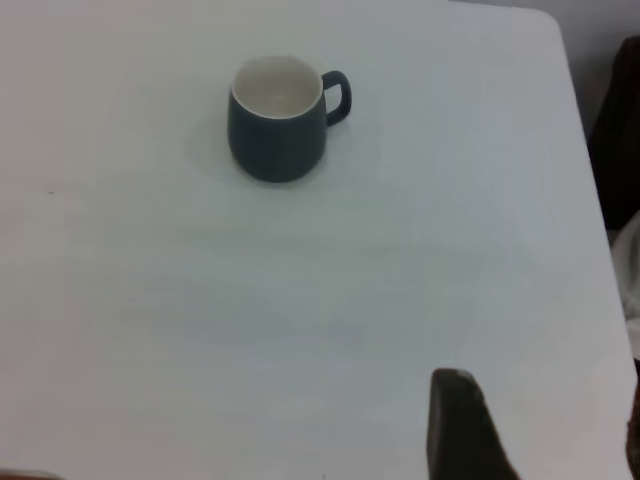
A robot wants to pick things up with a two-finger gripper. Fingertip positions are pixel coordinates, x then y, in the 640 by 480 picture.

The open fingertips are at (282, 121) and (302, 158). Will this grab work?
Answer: Yes

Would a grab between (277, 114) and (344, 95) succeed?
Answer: Yes

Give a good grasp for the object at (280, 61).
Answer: [[225, 110], [326, 111]]

